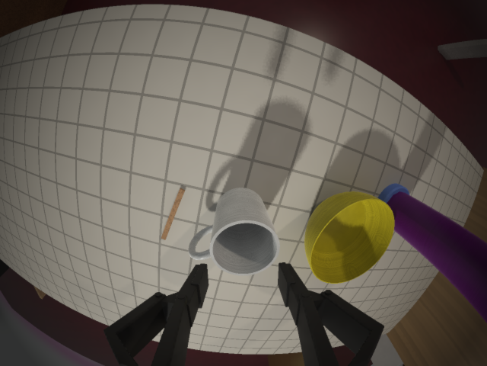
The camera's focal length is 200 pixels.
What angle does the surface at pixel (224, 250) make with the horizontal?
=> Approximately 89°
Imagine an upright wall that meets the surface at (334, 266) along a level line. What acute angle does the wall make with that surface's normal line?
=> Approximately 75°
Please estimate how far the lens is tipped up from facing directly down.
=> Approximately 19°
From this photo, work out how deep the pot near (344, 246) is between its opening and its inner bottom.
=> Approximately 0.066 m
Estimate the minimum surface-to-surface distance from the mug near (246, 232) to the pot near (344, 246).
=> Approximately 0.057 m
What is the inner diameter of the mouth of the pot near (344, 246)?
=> Approximately 0.150 m
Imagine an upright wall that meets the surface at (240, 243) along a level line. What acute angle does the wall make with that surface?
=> Approximately 1°
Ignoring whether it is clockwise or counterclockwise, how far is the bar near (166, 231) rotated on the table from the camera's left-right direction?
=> Approximately 63°
